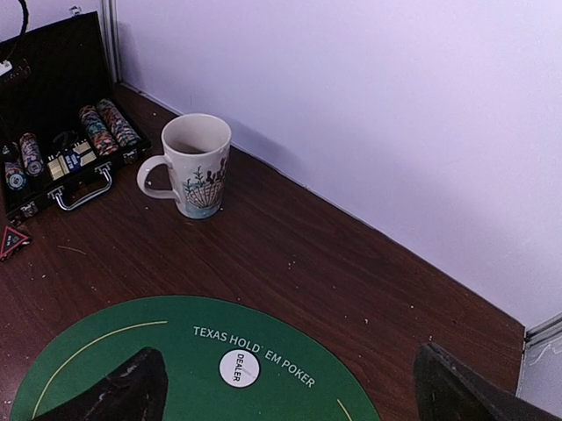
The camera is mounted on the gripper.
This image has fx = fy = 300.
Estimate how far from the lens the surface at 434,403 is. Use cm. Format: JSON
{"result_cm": 7.5}
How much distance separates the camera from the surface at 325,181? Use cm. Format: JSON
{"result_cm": 51.6}
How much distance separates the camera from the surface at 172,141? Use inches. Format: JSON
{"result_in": 15.0}
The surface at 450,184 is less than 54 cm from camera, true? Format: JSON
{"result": true}
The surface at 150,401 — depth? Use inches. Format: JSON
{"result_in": 3.1}
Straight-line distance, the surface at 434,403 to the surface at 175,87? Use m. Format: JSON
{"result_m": 0.676}
